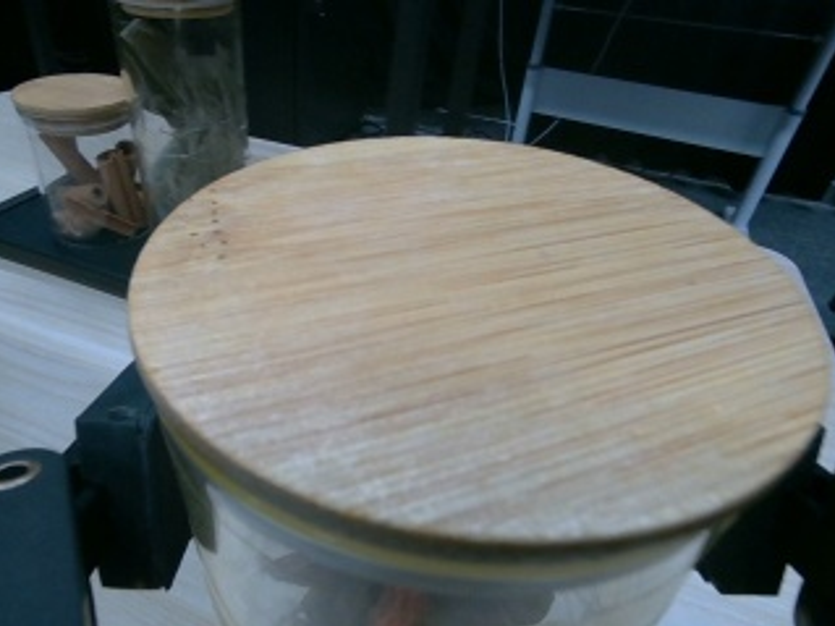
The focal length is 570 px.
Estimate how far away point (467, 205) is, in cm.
8.7
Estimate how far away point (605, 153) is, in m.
2.133
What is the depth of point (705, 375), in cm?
6.2
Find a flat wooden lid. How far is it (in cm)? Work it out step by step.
Pixel: (480, 336)
Edges: (133, 329), (826, 360)
Apparent size = √((826 − 133)² + (360 − 329)²) = 694 px
Physical size ≈ 7.9 cm
Distance = focal length × physical size / apparent size = 570 × 7.9 / 694 = 6.5 cm
